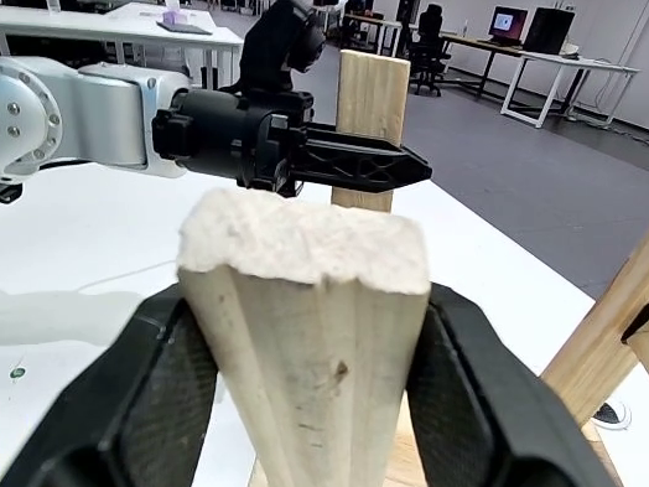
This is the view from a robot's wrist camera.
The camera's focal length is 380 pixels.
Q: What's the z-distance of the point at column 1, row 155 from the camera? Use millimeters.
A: 209 millimeters.
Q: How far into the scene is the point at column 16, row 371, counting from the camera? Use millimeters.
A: 271 millimeters.
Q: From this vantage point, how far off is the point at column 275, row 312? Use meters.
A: 0.067 meters.
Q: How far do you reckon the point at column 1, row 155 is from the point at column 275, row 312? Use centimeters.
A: 23.2 centimeters.
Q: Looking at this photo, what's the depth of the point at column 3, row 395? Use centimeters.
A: 25.4 centimeters.
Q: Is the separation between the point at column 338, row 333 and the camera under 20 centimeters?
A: Yes.
